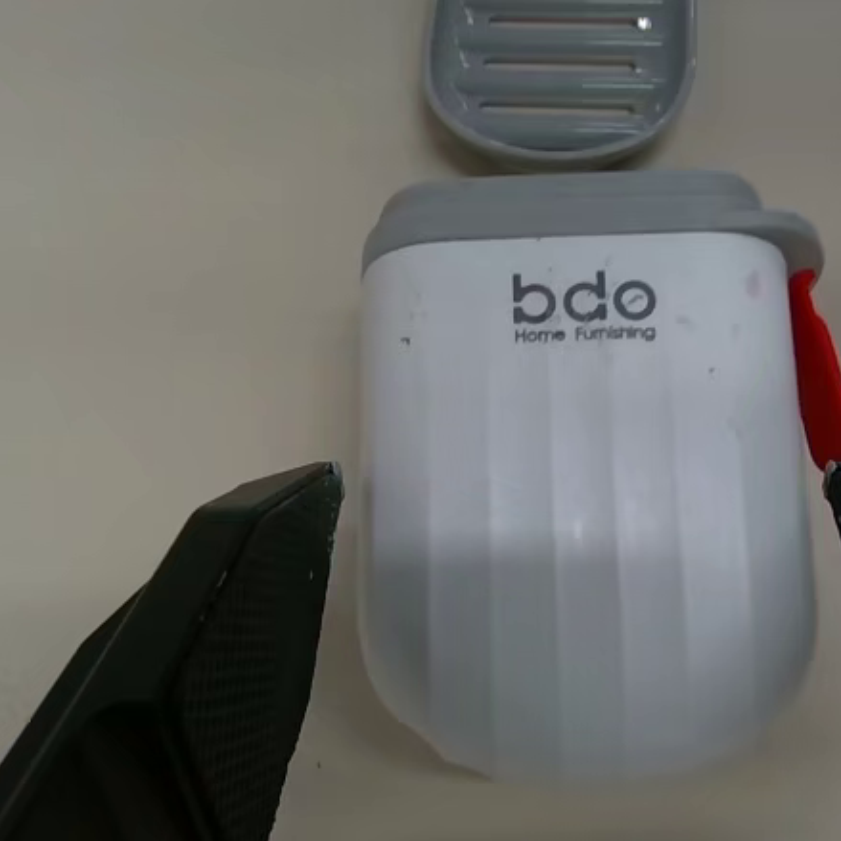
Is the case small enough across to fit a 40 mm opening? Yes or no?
No
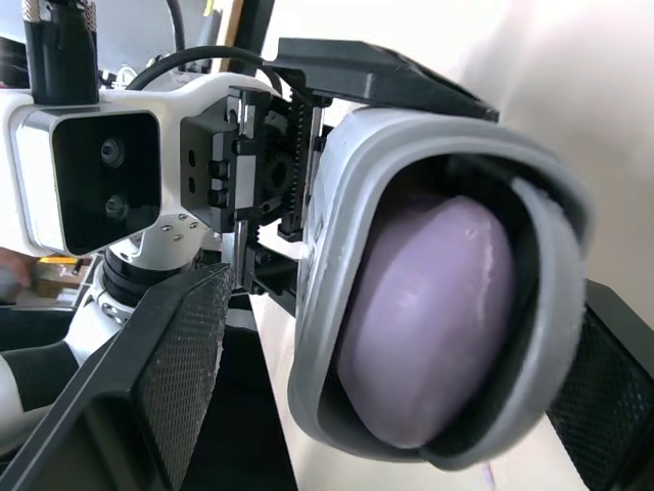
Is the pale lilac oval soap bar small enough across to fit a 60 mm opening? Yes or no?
Yes
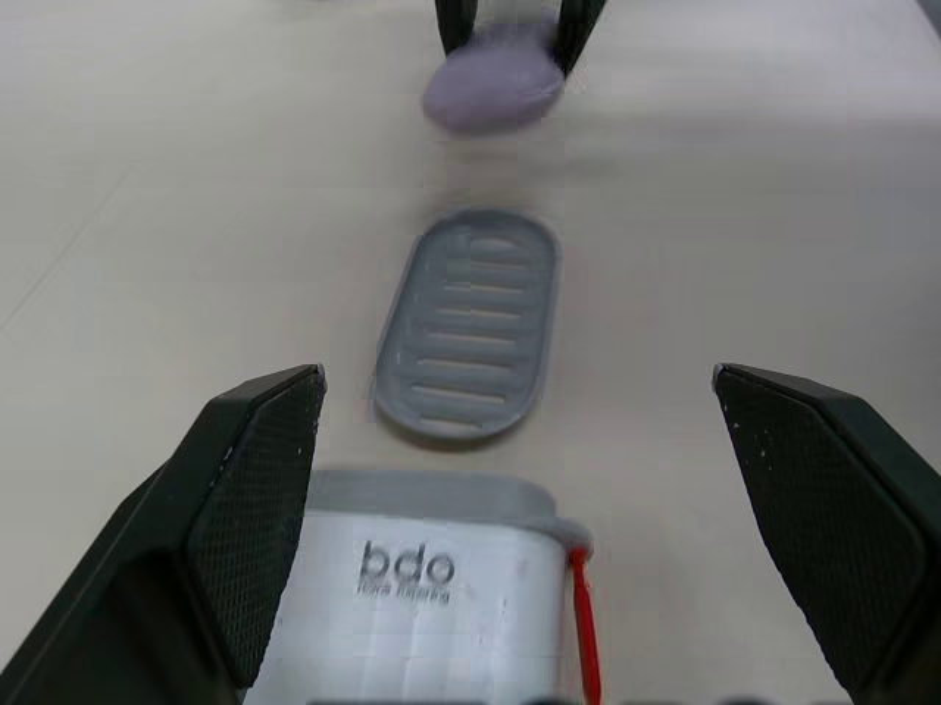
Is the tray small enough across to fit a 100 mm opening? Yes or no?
Yes
